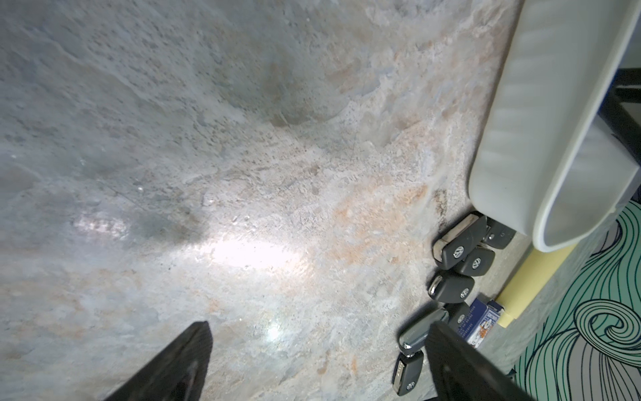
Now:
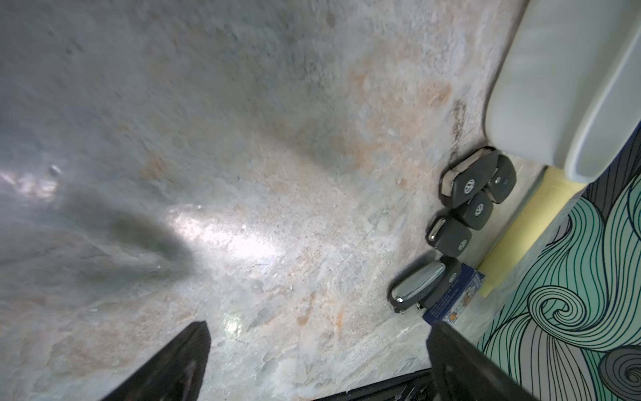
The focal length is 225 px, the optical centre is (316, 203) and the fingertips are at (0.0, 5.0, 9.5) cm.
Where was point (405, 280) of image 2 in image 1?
[411, 329]
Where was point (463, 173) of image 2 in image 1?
[451, 243]
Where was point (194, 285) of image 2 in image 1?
[240, 363]
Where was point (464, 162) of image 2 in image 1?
[453, 230]
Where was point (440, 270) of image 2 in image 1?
[444, 317]
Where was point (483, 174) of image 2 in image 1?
[471, 239]
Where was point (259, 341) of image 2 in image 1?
[288, 389]
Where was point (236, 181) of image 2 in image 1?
[262, 298]
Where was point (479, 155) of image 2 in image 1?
[468, 221]
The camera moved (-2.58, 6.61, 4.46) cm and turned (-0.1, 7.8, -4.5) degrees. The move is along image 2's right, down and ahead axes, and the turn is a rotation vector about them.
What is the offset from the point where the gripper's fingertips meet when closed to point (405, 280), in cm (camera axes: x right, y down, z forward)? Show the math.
Match in image 1: (411, 329)
Lens distortion: small, but non-square pixels can throw off triangulation
Depth ≈ 21.7 cm
Right of the camera ≈ 8.6 cm
Down from the camera ≈ 7.0 cm
Offset = (right, down, depth) - fingertips = (8.6, 7.0, 21.7) - (0.0, 5.0, 9.5) = (8.6, 2.0, 12.2) cm
Between the fingers? no
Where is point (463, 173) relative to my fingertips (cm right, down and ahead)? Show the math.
Match in image 1: (451, 243)
Lens distortion: small, but non-square pixels can throw off triangulation
Depth ≈ 18.2 cm
Right of the camera ≈ 11.9 cm
Down from the camera ≈ -2.2 cm
Offset = (right, down, depth) - fingertips = (11.9, -2.2, 18.2) - (0.0, 5.0, 9.5) = (11.9, -7.2, 8.7) cm
Between the fingers? no
